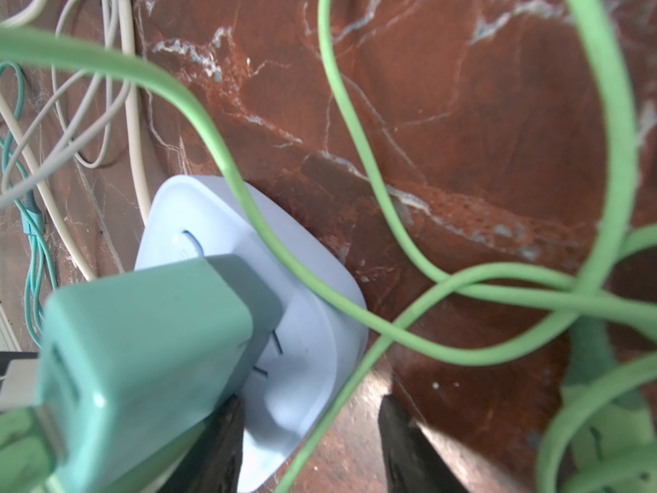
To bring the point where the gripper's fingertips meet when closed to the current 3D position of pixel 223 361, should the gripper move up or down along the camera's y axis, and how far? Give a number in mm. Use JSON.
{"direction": "up", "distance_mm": 25}

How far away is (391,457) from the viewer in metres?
0.082

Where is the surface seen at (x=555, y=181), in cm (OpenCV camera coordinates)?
(5.7, -1.5, 7.4)

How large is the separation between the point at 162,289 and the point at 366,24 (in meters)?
0.095

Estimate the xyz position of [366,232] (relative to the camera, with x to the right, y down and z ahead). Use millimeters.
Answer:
(13, -4, 99)

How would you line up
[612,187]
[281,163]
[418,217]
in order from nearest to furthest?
[612,187], [418,217], [281,163]

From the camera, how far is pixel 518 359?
0.083m

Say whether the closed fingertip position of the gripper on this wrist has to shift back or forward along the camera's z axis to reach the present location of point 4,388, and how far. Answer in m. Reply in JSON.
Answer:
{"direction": "forward", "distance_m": 0.023}

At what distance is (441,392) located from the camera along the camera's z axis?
94 mm

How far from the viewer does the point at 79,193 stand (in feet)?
0.659

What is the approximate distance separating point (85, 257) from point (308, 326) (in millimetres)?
233

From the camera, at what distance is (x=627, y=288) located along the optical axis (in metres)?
0.071

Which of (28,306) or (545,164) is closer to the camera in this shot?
(545,164)

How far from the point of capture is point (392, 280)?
9.7 cm

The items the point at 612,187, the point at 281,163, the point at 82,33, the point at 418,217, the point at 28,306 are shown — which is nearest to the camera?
the point at 612,187

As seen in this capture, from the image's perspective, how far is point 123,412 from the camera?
1.75 inches

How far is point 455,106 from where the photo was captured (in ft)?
0.269

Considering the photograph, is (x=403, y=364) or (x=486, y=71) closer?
(x=486, y=71)

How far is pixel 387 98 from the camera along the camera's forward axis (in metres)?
0.090

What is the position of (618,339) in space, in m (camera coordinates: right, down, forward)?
(0.069, 0.021, 0.072)

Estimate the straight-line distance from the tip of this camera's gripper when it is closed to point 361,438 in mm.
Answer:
33

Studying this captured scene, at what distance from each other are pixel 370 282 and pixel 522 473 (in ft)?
0.222

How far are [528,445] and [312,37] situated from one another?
0.140 m

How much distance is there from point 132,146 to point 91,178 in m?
0.078

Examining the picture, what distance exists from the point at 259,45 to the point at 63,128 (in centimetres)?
19.9

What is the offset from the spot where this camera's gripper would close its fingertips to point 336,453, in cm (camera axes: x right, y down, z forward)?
(1.1, 3.0, 2.3)

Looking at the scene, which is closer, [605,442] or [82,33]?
[605,442]
